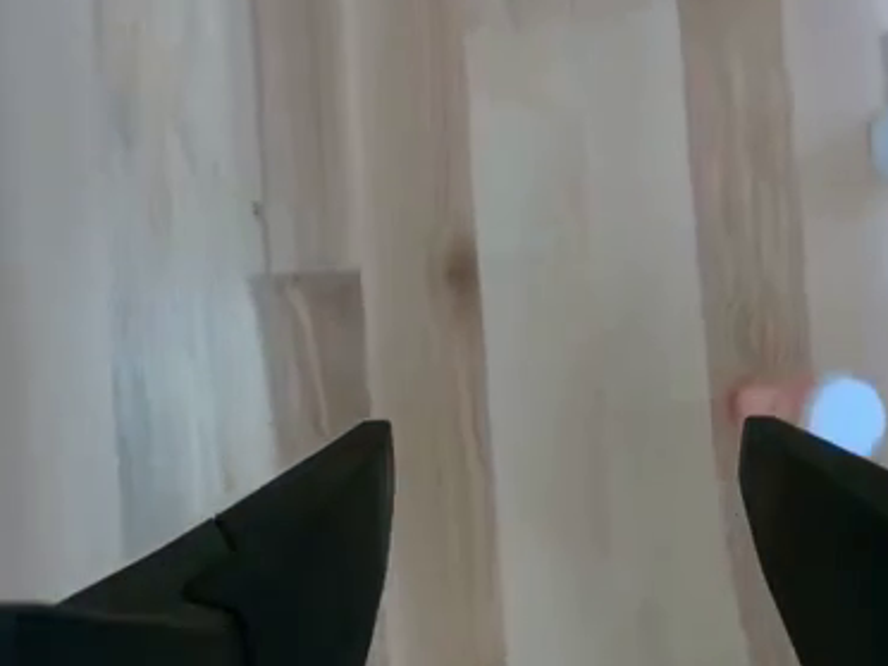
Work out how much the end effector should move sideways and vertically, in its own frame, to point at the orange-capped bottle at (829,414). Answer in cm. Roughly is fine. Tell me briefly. Go 10 cm to the right and 6 cm down.
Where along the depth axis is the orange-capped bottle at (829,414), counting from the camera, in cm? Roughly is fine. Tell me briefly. Close to 25 cm.
